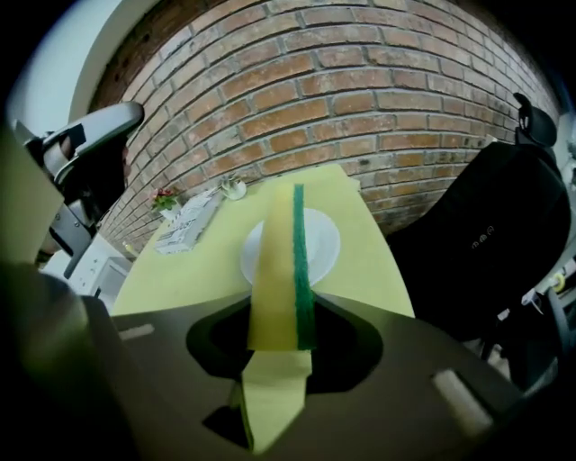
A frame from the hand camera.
1. Point to the white plate, then give the depth in m. Write "not visible" for anything that's not in the picture.
(326, 240), 0.186 m
2. When you look at this photo, can you tell me which of the two, the surface at (346, 184) or the surface at (348, 144), is positioned farther away from the camera that took it?
the surface at (348, 144)
3. How much distance separates the camera from the surface at (274, 166)? In m, please.
0.389 m
